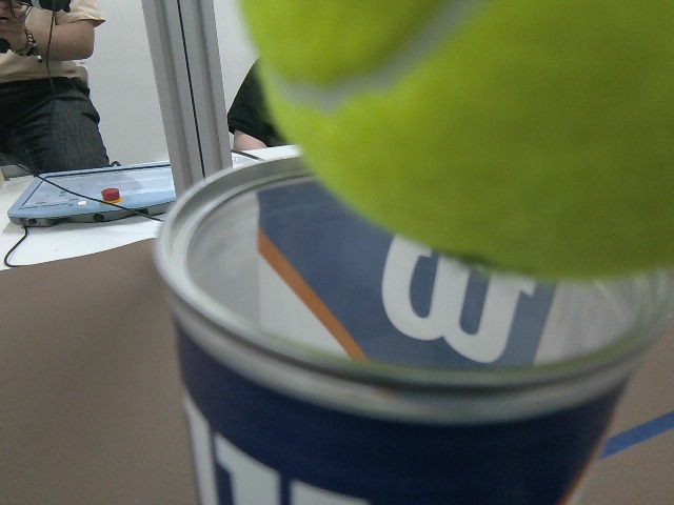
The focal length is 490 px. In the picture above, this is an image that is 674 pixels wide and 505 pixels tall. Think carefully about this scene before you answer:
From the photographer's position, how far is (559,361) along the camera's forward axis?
15.9 centimetres

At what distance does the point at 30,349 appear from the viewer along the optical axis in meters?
0.391

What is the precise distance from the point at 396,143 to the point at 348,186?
26mm

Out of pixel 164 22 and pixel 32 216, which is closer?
pixel 164 22

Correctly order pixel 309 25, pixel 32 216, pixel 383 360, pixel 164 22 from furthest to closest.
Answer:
1. pixel 32 216
2. pixel 164 22
3. pixel 383 360
4. pixel 309 25

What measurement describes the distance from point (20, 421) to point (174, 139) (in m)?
0.284

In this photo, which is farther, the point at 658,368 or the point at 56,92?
the point at 56,92

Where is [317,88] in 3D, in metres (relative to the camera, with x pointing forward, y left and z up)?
(0.114, 0.005, 0.039)

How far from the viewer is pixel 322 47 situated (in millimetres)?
104

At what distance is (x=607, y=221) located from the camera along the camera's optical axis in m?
0.100

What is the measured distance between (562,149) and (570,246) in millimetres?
30

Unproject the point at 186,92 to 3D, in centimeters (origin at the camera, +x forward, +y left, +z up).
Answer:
(47.2, 14.5, 15.7)

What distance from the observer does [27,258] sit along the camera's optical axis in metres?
0.756

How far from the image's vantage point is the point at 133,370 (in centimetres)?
36.7

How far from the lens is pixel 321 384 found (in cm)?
10.5

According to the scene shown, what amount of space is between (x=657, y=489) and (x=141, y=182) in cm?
92.8

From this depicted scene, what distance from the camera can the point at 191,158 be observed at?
19.73 inches

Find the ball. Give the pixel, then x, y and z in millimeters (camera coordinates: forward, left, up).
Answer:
(475, 117), at (91, -26, 26)
